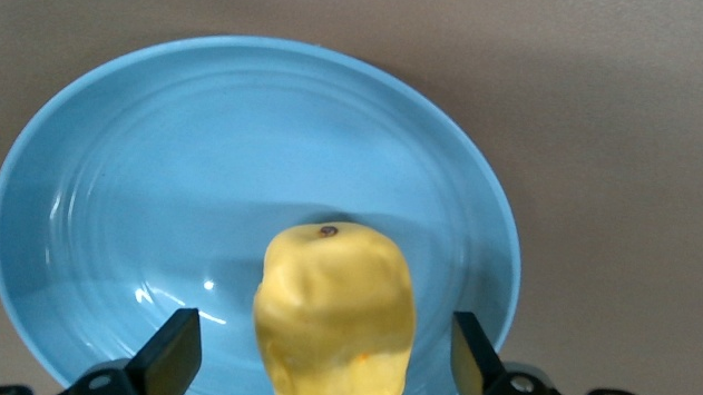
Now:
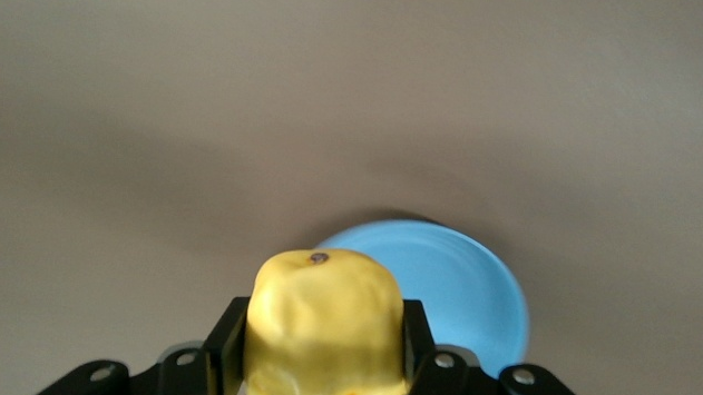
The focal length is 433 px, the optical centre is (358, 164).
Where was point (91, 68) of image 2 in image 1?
out of view
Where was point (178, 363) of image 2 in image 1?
on the gripper
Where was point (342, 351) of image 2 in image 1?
moved
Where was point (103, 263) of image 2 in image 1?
out of view
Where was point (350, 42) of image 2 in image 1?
out of view
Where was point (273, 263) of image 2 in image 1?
moved
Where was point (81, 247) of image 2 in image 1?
out of view
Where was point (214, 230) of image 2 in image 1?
out of view
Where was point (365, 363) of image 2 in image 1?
moved
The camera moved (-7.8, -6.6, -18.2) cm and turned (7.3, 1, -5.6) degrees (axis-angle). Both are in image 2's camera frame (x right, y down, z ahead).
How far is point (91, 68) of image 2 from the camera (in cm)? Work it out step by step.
Same point in image 1: out of view, so can't triangulate
Depth ≈ 30.7 cm
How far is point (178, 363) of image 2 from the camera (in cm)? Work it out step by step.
Same point in image 1: it moves with the camera, so can't triangulate
Depth ≈ 11.2 cm
